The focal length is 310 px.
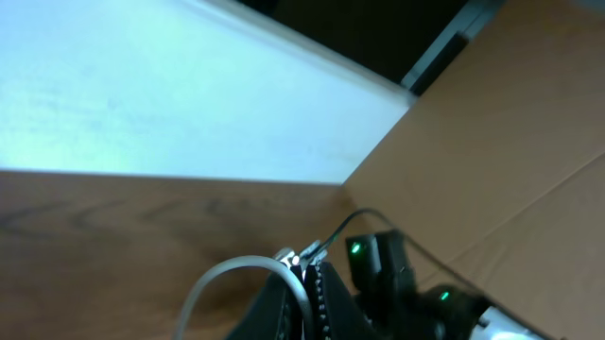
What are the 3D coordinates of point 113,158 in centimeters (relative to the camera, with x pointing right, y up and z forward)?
(-35.7, 2.3, 56.9)

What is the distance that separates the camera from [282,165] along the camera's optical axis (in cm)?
84.9

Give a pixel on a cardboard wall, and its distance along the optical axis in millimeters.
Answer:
(511,142), 761 millimeters

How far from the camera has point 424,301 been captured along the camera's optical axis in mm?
307

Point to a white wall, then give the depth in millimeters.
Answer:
[142,104], 516 millimeters

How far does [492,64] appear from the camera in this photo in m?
0.803

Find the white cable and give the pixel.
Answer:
(206, 276)

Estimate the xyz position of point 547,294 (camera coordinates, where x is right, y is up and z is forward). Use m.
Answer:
(0.556, -0.284, 0.696)

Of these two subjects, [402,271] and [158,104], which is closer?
[402,271]

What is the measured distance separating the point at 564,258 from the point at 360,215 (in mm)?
533

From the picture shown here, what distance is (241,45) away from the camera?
0.521 meters

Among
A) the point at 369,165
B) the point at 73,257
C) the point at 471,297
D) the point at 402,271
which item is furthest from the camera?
the point at 369,165

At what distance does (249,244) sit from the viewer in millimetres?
671

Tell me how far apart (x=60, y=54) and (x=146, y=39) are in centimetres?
10.9

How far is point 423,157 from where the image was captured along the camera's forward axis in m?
0.912

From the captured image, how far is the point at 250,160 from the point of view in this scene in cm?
76.5

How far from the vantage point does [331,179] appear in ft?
3.456

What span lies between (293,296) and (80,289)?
0.494m

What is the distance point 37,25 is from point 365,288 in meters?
0.509

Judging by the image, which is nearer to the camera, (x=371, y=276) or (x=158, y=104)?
(x=371, y=276)
